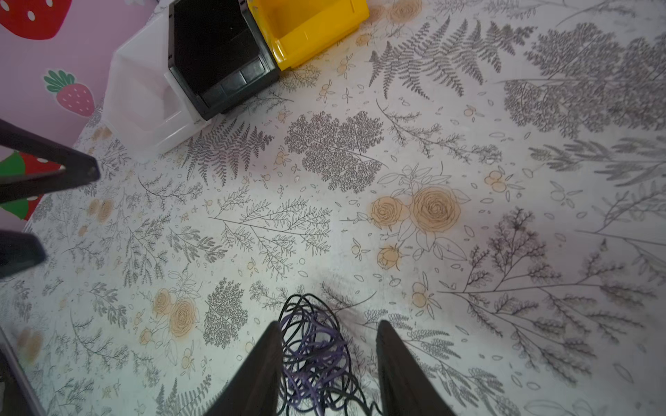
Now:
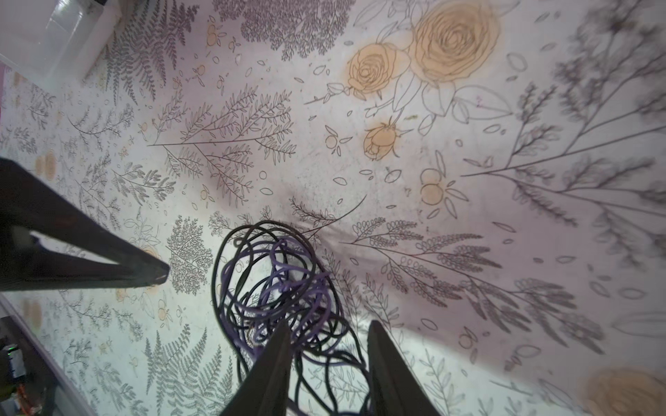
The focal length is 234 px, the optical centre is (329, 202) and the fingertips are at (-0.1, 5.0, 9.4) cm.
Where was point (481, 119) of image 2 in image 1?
[450, 259]
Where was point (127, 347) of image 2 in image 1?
[137, 392]
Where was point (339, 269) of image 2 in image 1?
[351, 343]
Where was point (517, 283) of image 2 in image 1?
[470, 371]
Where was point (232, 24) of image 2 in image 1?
[296, 156]
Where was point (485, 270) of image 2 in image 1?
[450, 358]
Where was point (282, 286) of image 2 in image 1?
[313, 345]
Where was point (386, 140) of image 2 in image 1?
[392, 258]
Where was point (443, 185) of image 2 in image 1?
[426, 295]
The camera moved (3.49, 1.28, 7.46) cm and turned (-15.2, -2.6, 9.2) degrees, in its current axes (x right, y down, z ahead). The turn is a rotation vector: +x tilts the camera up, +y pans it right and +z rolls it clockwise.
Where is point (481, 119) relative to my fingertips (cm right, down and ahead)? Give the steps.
In image 1: (450, 259)
Lens distortion: small, but non-square pixels can throw off triangulation
Estimated depth: about 11.0 cm
Right of the camera: about 7.2 cm
Down from the camera: about -3.6 cm
From the fingertips = (right, down, depth) - fingertips = (7.2, -3.6, 11.0) - (-0.1, 5.0, 9.4) = (7.3, -8.6, 1.6) cm
Between the fingers? no
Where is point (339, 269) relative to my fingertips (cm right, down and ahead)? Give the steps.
In image 1: (351, 343)
Lens distortion: small
With the camera's turn undone = (351, 343) rotated by (15.2, 2.6, -9.2) degrees = (374, 264)
Shift in x = 374 - 339 = 35 px
Pixels from centre = 374 - 329 = 45 px
Depth = (focal length * move right - pixels from centre * move ahead) / shift = (234 * 3.49 - 45 * 7.46) / 35 = (816.66 - 335.7) / 35 = 480.96 / 35 = 13.7 cm
Right of the camera: about 0.6 cm
Down from the camera: about 3.7 cm
From the fingertips = (right, down, depth) - fingertips = (0.6, 3.7, 13.7) - (-0.1, 5.0, 9.4) = (0.7, -1.3, 4.3) cm
Between the fingers? no
